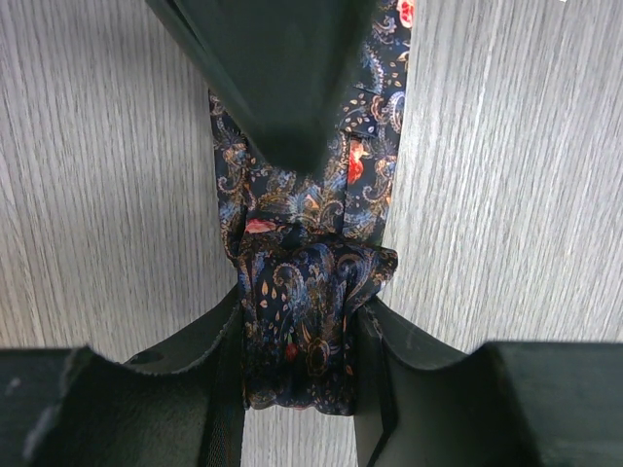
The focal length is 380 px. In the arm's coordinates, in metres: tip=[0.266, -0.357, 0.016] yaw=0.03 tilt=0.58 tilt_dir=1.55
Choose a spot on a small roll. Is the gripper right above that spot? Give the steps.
Small roll: at (303, 322)
Where the gripper would land: (303, 282)
Error right in the picture ≈ -0.001 m
Error up in the picture ≈ 0.006 m (measured in the arm's xy plane; from this camera angle, the point appears below the landing spot)
Picture right, in the arm's axes = (cos(yaw), sin(yaw)) = (cos(0.03), sin(0.03)) = (1.000, 0.030)
Picture up, in the arm's axes = (-sin(yaw), cos(yaw)) = (-0.030, 1.000)
Move = error right · picture right + error up · picture up = -0.001 · (1.000, 0.030) + 0.006 · (-0.030, 1.000) = (-0.001, 0.006) m
Goal = tip + move = (0.266, -0.357) + (-0.001, 0.006) = (0.265, -0.351) m
Distance to move = √((-0.001)² + 0.006²) = 0.006 m
Lined up (within 0.02 m)? 0.006 < 0.02, so yes
